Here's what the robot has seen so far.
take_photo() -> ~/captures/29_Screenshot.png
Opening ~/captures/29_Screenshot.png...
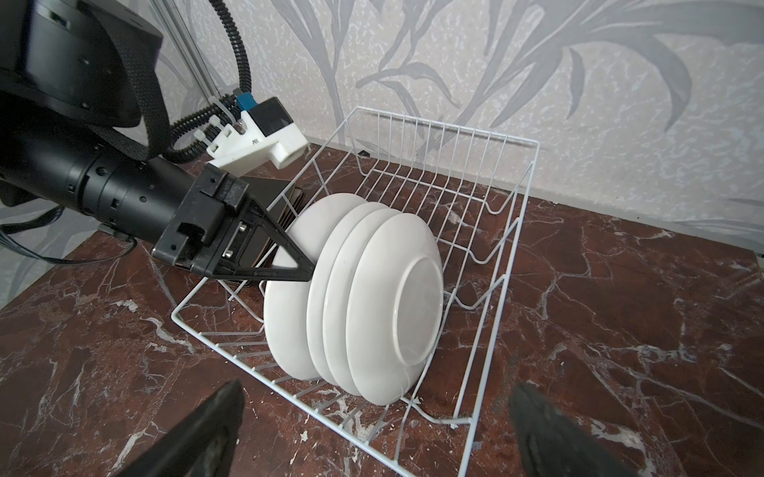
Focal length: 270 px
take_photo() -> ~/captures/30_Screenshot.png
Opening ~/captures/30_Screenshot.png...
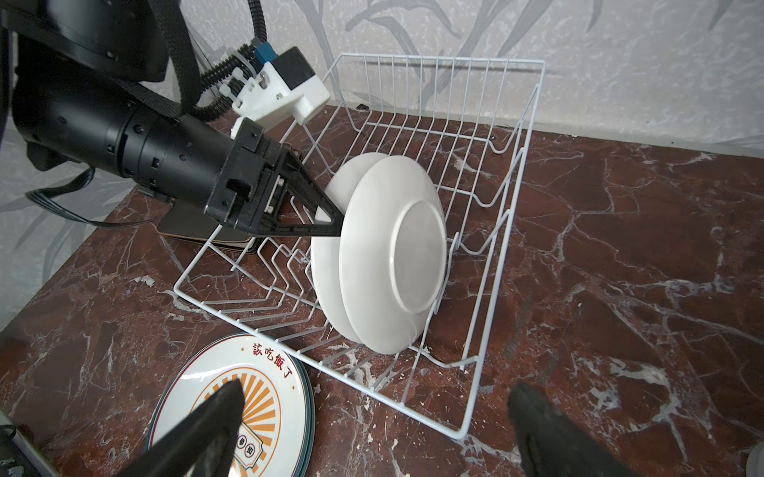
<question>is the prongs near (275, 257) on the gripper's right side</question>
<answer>No</answer>
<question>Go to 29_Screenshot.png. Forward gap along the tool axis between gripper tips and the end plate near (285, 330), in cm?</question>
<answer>Approx. 12.5 cm</answer>
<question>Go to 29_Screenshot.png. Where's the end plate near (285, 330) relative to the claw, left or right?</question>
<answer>Left</answer>
